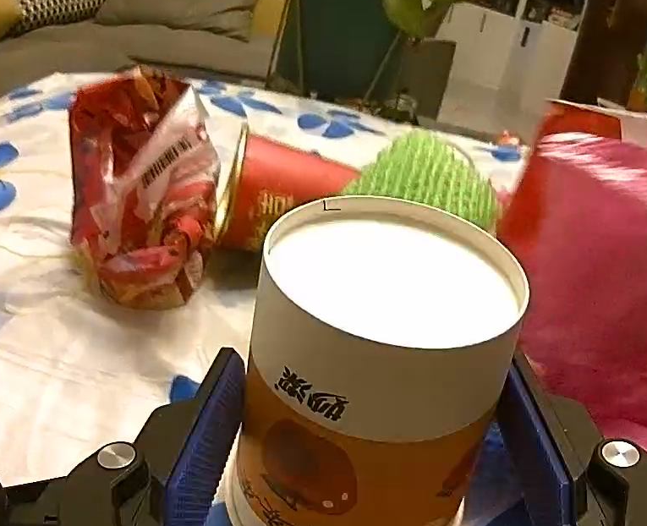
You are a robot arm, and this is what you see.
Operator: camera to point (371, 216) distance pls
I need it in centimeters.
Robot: 11.7 cm
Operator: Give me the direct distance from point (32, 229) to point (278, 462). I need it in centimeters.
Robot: 18.8 cm
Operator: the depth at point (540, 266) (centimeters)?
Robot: 14.7 cm
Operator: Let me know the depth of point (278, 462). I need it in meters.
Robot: 0.101 m
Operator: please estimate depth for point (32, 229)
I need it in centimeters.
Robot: 22.2 cm
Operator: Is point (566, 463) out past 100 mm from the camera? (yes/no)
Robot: No
